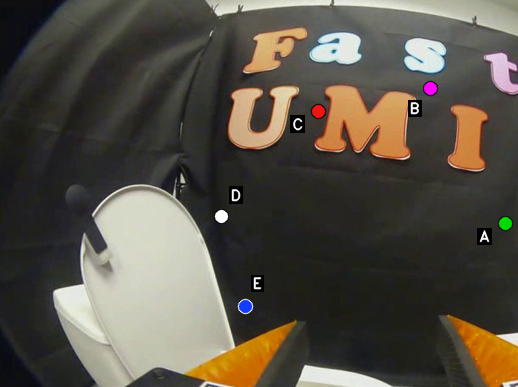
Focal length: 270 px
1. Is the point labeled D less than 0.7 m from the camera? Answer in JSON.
{"result": false}
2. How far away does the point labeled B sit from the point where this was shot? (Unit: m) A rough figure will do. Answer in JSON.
{"result_m": 0.95}
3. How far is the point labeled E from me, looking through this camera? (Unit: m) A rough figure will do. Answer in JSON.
{"result_m": 1.43}
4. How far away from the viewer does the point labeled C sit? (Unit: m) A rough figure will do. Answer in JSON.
{"result_m": 1.17}
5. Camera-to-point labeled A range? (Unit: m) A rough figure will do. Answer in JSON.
{"result_m": 0.80}
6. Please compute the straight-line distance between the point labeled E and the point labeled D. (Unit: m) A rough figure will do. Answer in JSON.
{"result_m": 0.58}
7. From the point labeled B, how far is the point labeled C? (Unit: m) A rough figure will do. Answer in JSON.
{"result_m": 0.52}
